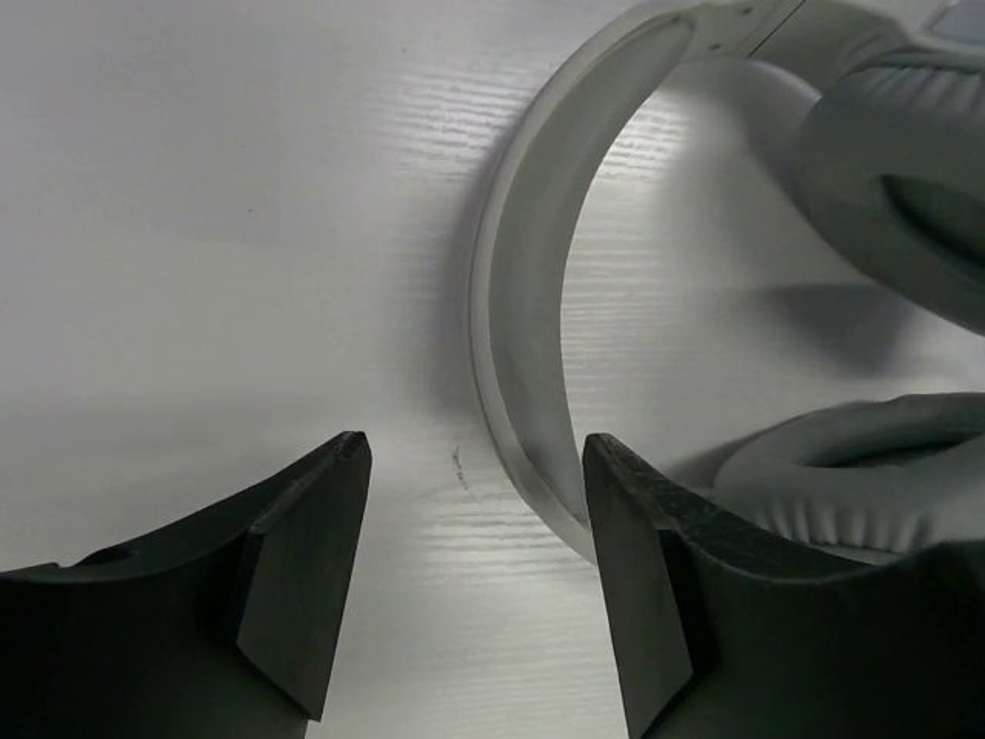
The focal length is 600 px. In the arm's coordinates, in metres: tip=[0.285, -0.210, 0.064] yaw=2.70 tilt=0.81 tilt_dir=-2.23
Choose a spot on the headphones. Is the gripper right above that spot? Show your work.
Headphones: pixel (890, 142)
Spot straight below the gripper: (444, 409)
Error right in the image ~ 0.111 m
Error up in the image ~ 0.076 m
Image right, in the arm's axes = (cos(yaw), sin(yaw)) = (cos(2.70), sin(2.70)) = (-0.904, 0.427)
Image up, in the arm's axes = (-sin(yaw), cos(yaw)) = (-0.427, -0.904)
Move = error right * image right + error up * image up = 0.111 * (-0.904, 0.427) + 0.076 * (-0.427, -0.904) = (-0.133, -0.021) m
Target = tip + move = (0.285, -0.210) + (-0.133, -0.021) = (0.152, -0.231) m
Distance to move = sqrt((-0.133)**2 + (-0.021)**2) = 0.135 m
Lined up (within 0.02 m)? 0.135 >= 0.02, so no
